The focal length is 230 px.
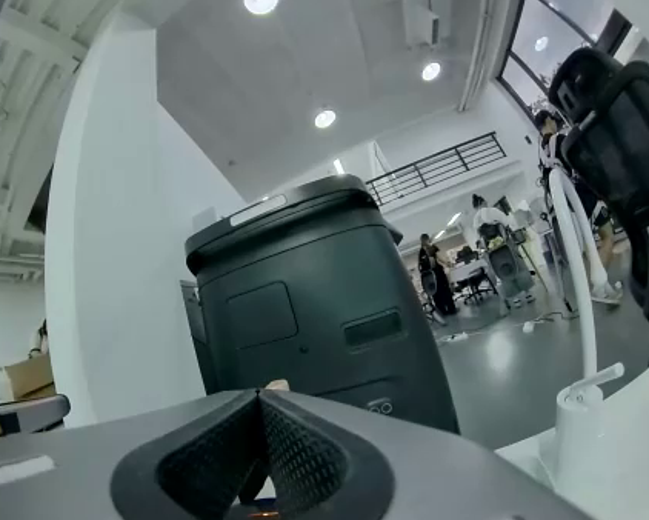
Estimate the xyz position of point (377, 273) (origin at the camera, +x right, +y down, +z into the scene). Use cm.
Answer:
(11.2, 2.7, 50.2)

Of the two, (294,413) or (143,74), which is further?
(143,74)

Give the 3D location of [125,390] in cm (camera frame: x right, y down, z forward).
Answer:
(-30.1, 21.0, 24.5)

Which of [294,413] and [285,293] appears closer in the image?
[294,413]

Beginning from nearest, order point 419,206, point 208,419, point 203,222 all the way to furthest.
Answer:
1. point 208,419
2. point 203,222
3. point 419,206

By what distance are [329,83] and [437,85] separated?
2845 mm

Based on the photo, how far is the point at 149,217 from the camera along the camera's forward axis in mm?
427

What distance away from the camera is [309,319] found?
47.4 centimetres

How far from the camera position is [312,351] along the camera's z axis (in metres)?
0.457

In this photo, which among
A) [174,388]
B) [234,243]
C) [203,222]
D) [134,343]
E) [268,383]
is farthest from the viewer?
[203,222]

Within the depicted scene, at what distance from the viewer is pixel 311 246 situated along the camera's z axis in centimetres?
51.1

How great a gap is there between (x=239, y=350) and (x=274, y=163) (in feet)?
18.762

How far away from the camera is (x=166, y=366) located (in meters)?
0.342

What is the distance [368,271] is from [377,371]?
203 mm

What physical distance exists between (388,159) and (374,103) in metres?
1.377

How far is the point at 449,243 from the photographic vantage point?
571.9 cm

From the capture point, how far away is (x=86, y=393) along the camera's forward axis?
187mm

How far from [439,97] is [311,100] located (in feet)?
11.280

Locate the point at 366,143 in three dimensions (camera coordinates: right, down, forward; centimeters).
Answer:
(119.9, -300.4, 593.8)

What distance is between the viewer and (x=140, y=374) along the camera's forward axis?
283mm

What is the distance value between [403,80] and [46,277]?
6604 millimetres

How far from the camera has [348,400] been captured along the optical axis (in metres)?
0.433

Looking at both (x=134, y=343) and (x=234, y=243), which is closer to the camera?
(x=134, y=343)
